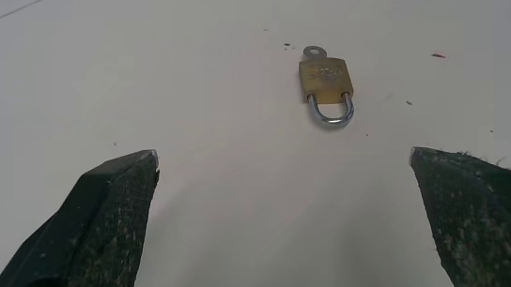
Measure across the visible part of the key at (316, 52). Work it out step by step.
Real span ≈ 1.2 cm
Edges: (302, 52), (326, 52)
Span in pixels = 326 - 302 = 24 px
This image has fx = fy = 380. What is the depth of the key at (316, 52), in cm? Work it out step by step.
Distance = focal length × real span / span in pixels = 380 × 1.2 / 24 = 19.0 cm
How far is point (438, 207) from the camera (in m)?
0.088
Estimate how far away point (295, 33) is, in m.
0.198
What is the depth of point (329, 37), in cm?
19.4
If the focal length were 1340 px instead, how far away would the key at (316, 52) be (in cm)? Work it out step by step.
Distance = focal length × real span / span in pixels = 1340 × 1.2 / 24 = 67.0 cm
